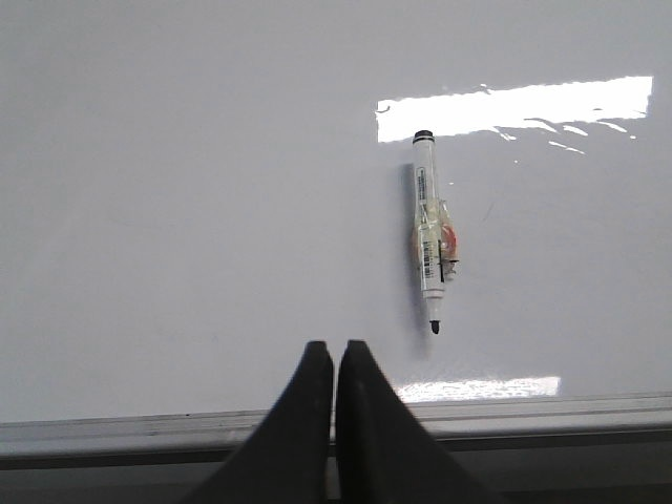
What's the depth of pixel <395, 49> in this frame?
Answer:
Roughly 40.5 cm
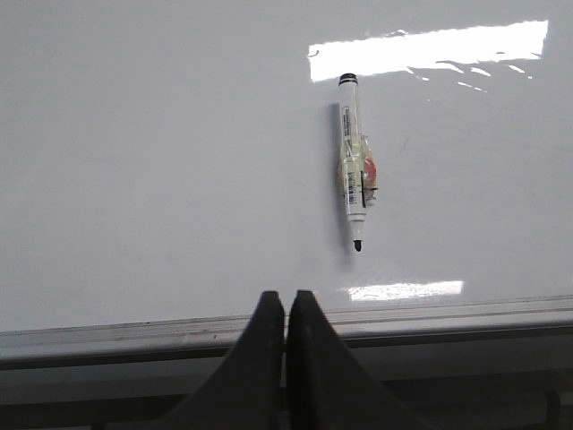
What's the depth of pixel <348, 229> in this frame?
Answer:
Roughly 33.6 cm
